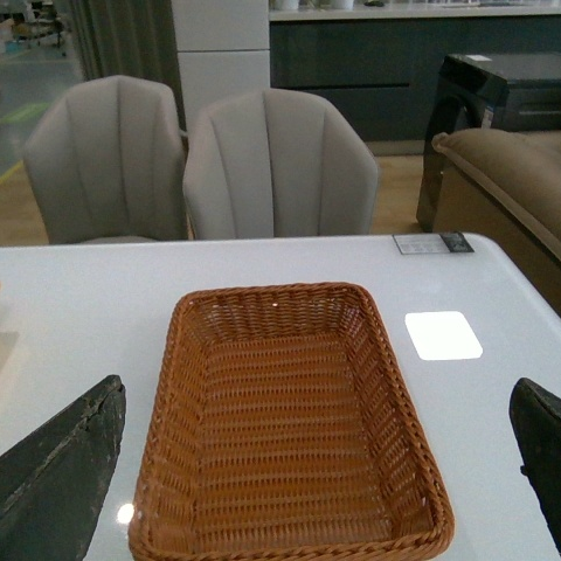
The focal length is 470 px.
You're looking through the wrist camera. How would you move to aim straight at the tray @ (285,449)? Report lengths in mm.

Left by 2 mm, down by 306 mm.

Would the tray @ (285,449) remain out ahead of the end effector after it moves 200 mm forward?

Yep.

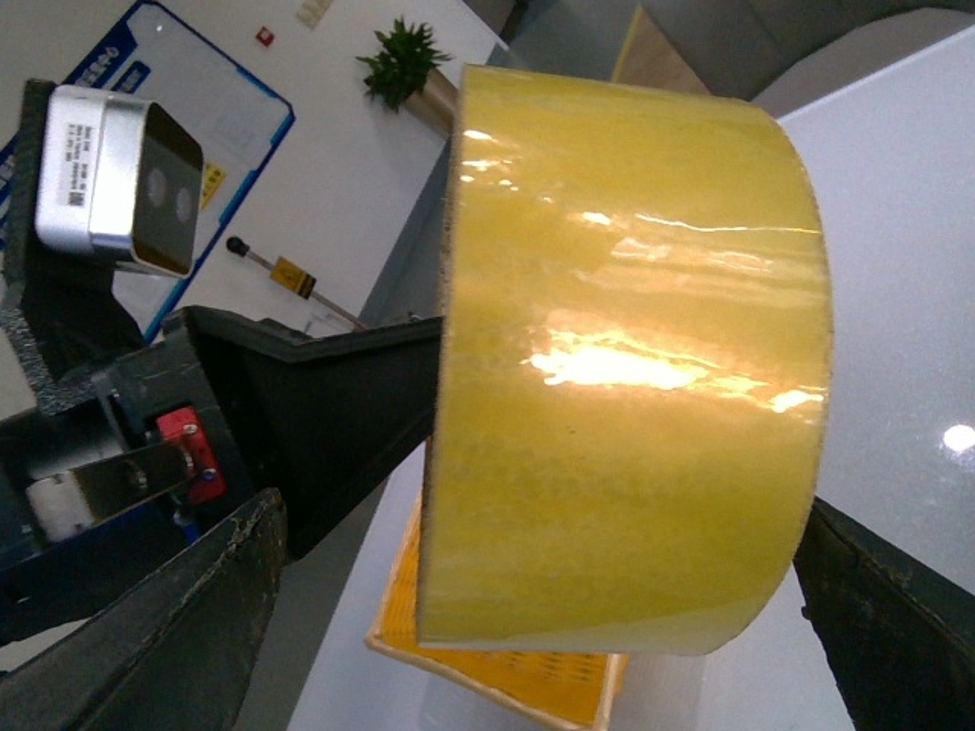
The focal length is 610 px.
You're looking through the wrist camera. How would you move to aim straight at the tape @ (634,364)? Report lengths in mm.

Right by 10 mm, up by 33 mm.

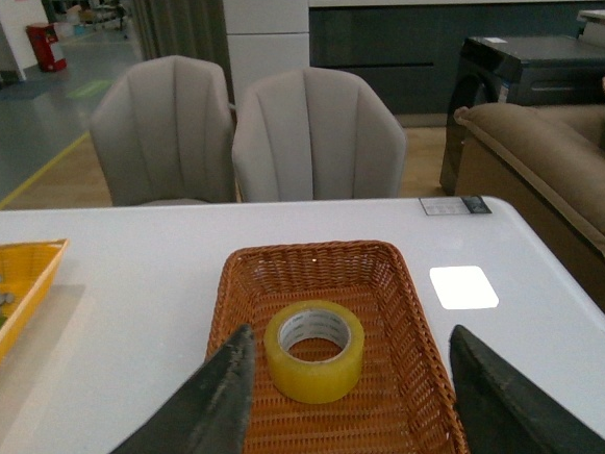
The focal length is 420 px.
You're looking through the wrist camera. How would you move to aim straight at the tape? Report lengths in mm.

Left by 0 mm, down by 268 mm.

